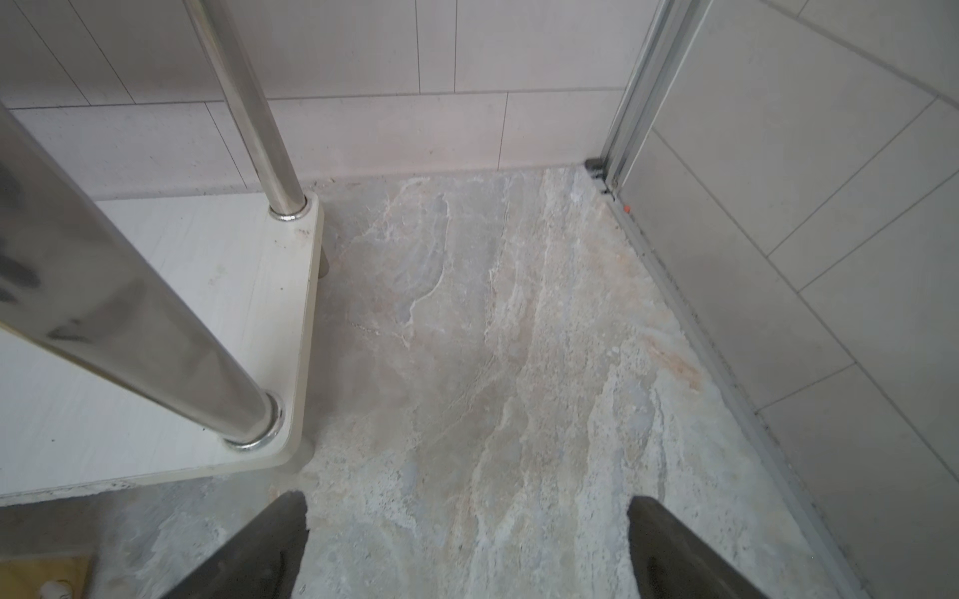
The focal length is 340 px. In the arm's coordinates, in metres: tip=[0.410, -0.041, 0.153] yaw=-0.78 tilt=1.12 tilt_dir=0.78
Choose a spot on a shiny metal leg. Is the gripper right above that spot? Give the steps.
Shiny metal leg: at (208, 26)
Going straight down, the gripper lands at: (457, 555)
Offset right in the image ≈ -0.130 m
Offset up in the image ≈ 0.190 m
Image right, in the arm's axes = (cos(yaw), sin(yaw)) = (cos(-0.78), sin(-0.78)) = (0.711, -0.703)
Image up, in the arm's axes = (-sin(yaw), cos(yaw)) = (0.703, 0.711)
Move = offset right * image right + offset up * image up = -0.130 * (0.711, -0.703) + 0.190 * (0.703, 0.711) = (0.041, 0.226) m
New position = tip + move = (0.410, -0.041) + (0.041, 0.226) = (0.451, 0.185) m
Distance to move = sqrt(0.041^2 + 0.226^2) = 0.230 m
Lined up (within 0.02 m)? 0.230 >= 0.02, so no
